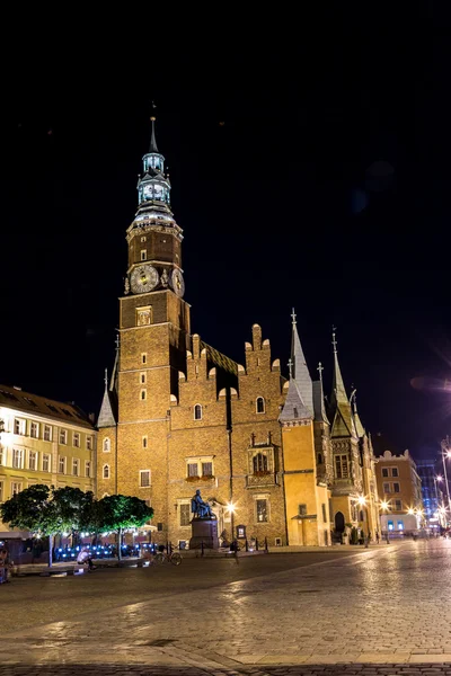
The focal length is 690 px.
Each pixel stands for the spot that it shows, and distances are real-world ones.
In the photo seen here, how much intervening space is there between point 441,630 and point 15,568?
88.8 ft

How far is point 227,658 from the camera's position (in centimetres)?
929

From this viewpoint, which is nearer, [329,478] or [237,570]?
[237,570]

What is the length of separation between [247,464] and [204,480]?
4097mm

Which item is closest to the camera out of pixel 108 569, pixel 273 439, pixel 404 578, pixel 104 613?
pixel 104 613

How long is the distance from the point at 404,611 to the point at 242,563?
2370 cm

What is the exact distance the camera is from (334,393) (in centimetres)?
7269

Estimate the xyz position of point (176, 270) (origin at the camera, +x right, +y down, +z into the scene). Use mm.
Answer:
(-4901, -6704, 69250)

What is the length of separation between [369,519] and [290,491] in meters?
22.3

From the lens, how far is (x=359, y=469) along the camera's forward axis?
7294 cm

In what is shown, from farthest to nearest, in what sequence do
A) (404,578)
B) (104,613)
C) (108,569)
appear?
(108,569) > (404,578) > (104,613)

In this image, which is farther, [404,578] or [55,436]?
[55,436]

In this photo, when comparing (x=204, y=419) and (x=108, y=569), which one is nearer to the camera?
(x=108, y=569)

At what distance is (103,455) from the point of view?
216 feet

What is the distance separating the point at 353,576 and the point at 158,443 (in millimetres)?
41341

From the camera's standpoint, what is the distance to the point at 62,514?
39.8 metres

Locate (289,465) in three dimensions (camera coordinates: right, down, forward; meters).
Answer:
(5.33, 10.70, 57.94)

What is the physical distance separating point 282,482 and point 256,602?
42696 millimetres

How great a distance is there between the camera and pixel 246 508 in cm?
5866

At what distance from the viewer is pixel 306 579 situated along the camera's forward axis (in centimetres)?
2247

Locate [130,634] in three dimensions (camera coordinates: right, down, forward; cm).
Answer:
(-160, 500, 1167)

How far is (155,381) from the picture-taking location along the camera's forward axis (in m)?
64.9

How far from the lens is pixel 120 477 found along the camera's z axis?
64.1 m
